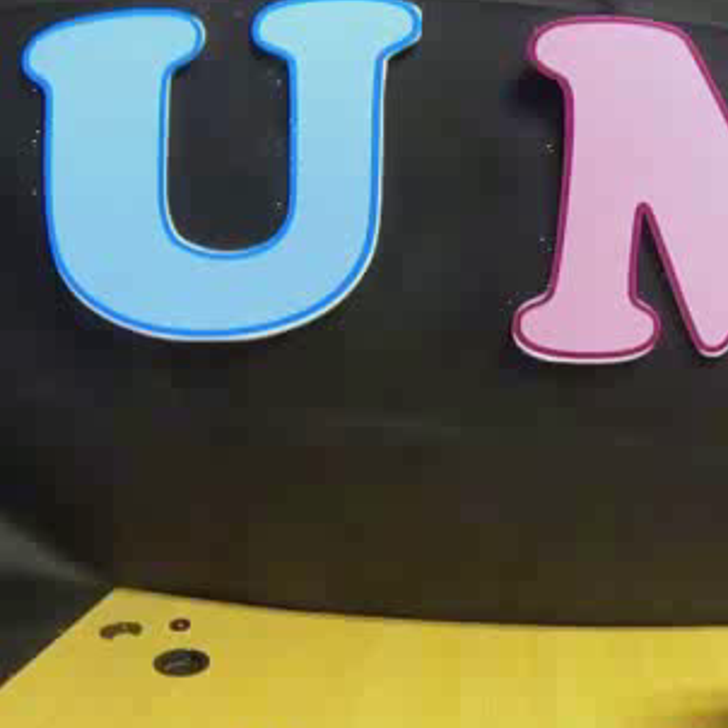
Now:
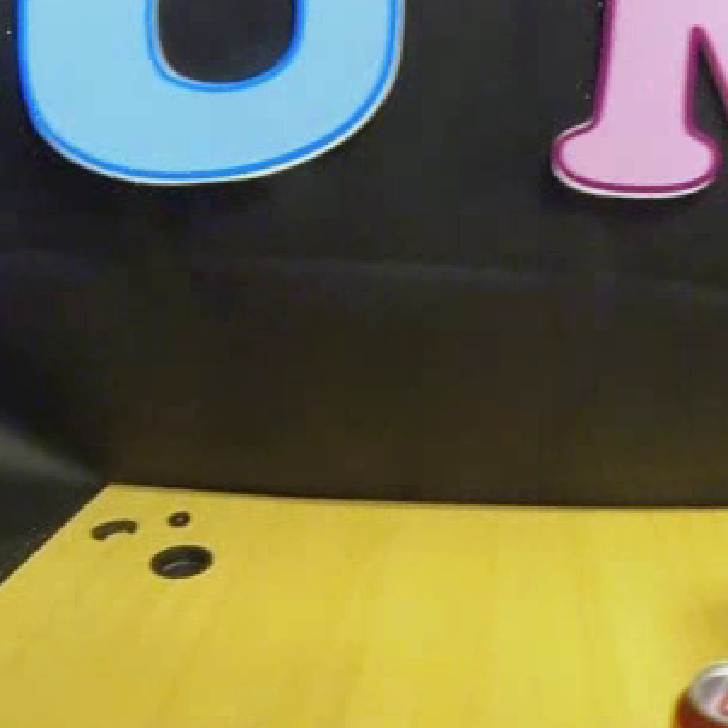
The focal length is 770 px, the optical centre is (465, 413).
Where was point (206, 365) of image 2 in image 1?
[207, 491]
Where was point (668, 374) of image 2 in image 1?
[617, 509]
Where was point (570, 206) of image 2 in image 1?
[528, 369]
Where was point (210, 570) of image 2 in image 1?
[207, 670]
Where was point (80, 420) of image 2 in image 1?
[90, 533]
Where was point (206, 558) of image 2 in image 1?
[202, 659]
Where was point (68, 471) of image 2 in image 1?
[79, 575]
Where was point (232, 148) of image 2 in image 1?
[233, 311]
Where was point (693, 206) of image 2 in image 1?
[637, 368]
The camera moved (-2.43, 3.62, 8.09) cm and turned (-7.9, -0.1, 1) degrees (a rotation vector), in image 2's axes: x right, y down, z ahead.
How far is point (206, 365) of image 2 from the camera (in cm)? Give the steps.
Match in image 1: (207, 491)
Lens distortion: too large to triangulate
Estimated depth ≈ 60.6 cm
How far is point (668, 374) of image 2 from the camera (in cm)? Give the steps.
Match in image 1: (617, 509)
Lens distortion: too large to triangulate
Estimated depth ≈ 59.3 cm
